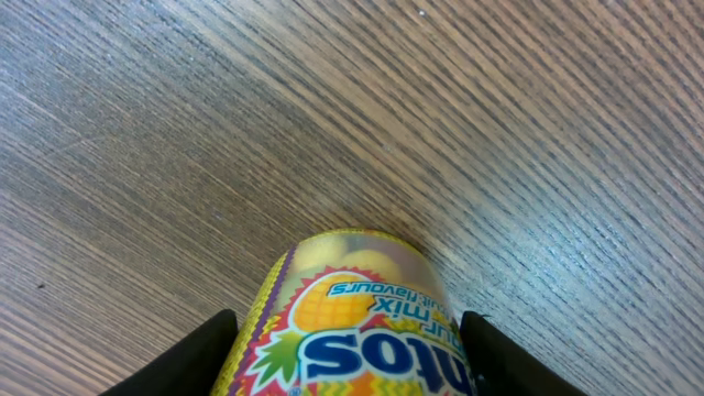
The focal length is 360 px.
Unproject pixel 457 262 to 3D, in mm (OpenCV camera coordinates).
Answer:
(34, 20, 111)

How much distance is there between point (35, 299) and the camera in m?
0.129

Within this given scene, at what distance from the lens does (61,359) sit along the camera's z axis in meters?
0.139

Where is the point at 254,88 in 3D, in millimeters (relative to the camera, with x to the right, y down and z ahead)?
(-25, -29, 96)

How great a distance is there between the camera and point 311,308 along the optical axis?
0.074 metres

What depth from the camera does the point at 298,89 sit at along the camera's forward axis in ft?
0.311

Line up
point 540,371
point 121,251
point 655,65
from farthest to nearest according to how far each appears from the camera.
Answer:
point 121,251
point 655,65
point 540,371

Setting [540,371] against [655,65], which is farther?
[655,65]

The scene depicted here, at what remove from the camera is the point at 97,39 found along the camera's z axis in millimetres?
93

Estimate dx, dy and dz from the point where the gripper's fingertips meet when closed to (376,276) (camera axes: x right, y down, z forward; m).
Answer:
(0.007, -0.016, -0.012)

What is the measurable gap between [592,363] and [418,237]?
7.9 cm

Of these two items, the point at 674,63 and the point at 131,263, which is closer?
the point at 674,63

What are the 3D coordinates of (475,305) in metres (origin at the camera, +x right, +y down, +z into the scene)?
(0.042, 0.036, 0.117)

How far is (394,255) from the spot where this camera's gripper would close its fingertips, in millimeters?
23

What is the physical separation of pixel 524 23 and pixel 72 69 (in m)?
0.119

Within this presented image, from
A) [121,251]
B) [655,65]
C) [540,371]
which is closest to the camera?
[540,371]

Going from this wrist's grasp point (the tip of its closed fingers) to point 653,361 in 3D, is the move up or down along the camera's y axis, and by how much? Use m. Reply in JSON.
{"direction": "down", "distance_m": 0.021}

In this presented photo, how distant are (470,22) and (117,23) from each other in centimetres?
9.0

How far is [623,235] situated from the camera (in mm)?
104

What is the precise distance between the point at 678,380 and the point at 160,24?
0.647 feet

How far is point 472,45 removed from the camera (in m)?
0.088

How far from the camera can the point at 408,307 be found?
3.01 inches

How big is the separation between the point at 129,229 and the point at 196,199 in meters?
0.027

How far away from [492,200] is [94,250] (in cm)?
12.9

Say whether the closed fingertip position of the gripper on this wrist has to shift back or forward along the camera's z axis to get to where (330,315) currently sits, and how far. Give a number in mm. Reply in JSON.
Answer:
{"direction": "back", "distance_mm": 23}

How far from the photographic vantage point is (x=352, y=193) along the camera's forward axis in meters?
0.105

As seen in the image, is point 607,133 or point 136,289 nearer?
point 607,133
